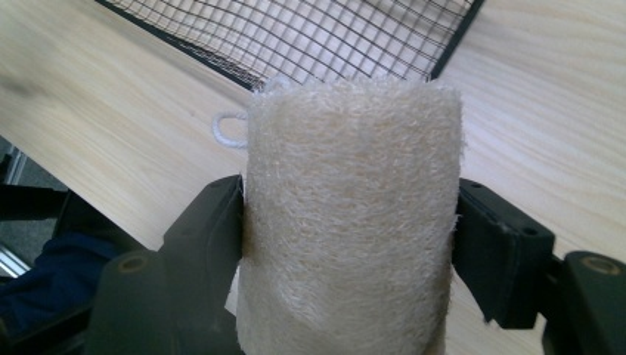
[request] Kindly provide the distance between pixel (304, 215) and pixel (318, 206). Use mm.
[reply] 4 mm
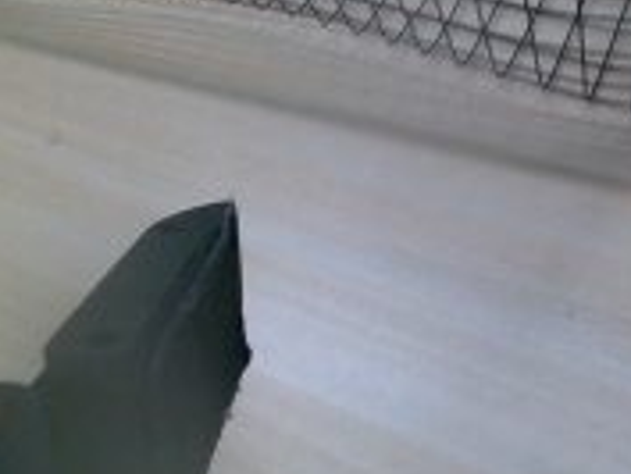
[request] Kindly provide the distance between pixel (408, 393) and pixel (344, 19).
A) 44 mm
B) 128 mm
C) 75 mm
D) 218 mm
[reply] B) 128 mm
